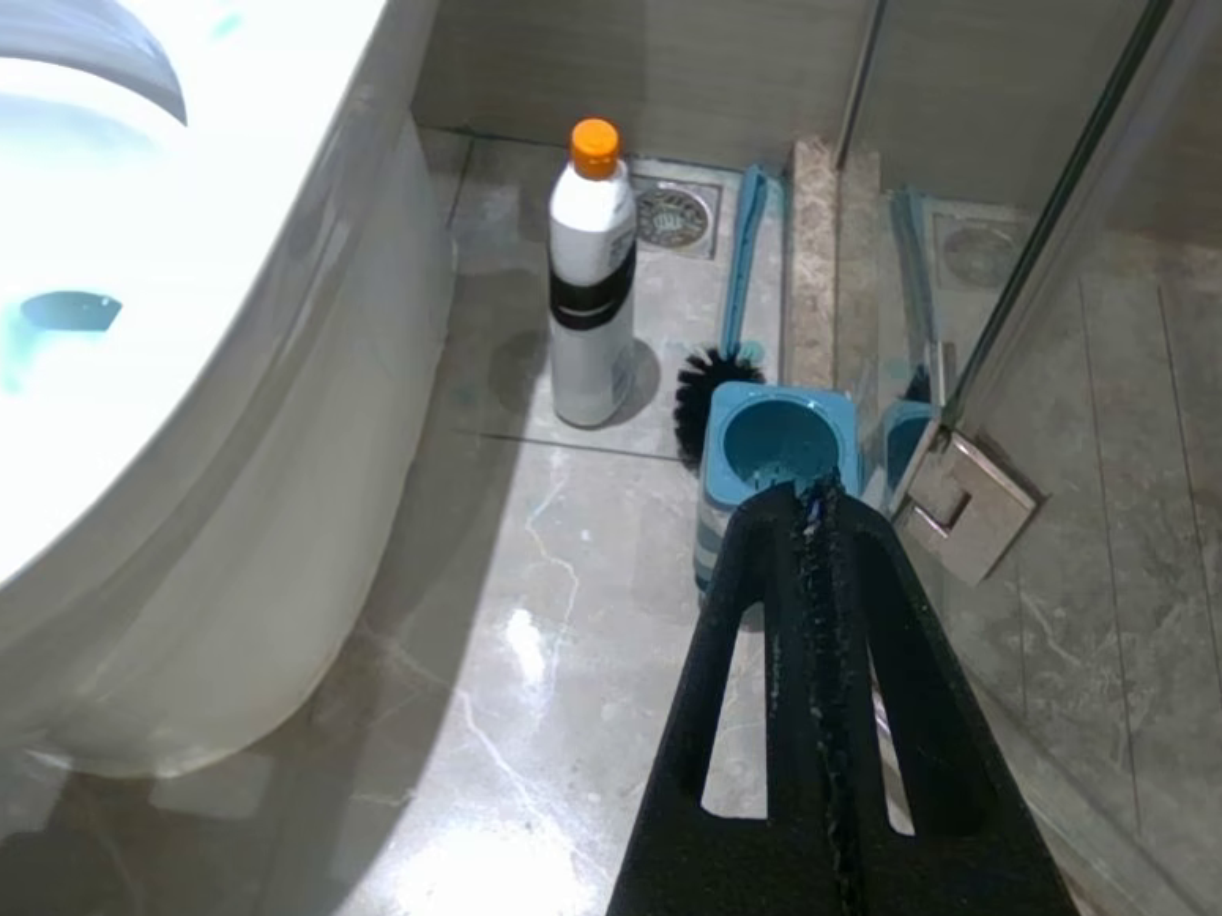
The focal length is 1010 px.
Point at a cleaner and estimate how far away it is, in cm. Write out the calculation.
Location: (593, 215)
Edge pixels: (551, 272), (634, 272)
Size in pixels = 634 - 551 = 83 px
True size ≈ 6.2 cm
Distance from the camera = focal length × true size / size in pixels = 1010 × 6.2 / 83 = 75.4 cm
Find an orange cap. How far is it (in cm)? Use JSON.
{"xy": [593, 144], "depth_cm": 66.6}
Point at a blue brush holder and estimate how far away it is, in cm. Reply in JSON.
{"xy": [782, 431], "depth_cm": 72.1}
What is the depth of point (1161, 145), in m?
0.349
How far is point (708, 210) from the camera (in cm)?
98.7
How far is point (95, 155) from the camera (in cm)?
61.5
